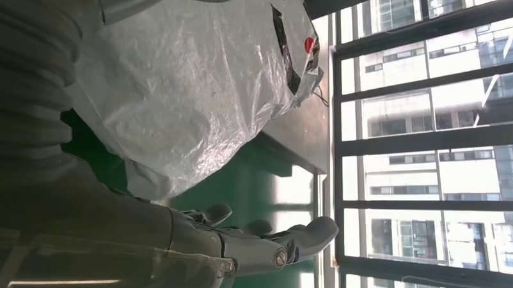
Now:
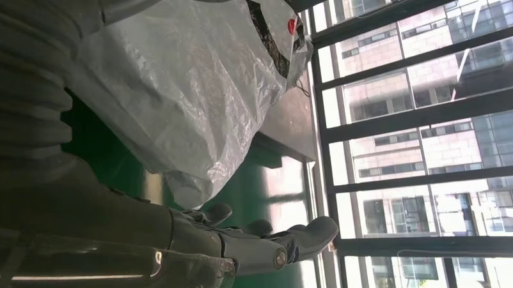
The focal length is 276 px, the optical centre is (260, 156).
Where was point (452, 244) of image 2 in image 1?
[460, 276]
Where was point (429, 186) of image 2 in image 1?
[442, 211]
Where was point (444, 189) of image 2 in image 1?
[457, 217]
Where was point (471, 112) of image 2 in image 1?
[493, 140]
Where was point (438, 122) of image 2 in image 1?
[458, 147]
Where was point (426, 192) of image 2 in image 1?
[438, 218]
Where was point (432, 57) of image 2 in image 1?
[458, 79]
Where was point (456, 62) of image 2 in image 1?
[483, 87]
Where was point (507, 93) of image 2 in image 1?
out of view
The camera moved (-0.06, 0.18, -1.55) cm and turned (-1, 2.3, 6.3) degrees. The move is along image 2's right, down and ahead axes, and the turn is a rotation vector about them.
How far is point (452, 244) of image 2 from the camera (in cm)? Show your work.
Same point in image 1: (460, 276)
Lens distortion: small
Without the rotation = (460, 276) rotated by (1, -2.3, -6.3) degrees = (453, 246)
Shift in y = 246 - 244 = 2 px, too small to triangulate
Depth by eye: about 196.5 cm
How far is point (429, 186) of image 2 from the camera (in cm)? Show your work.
Same point in image 1: (442, 211)
Lens distortion: small
Without the rotation = (442, 211) rotated by (1, -2.3, -6.3) degrees = (431, 186)
Shift in x = 431 - 429 = 2 px, too small to triangulate
Depth by eye: about 224.7 cm
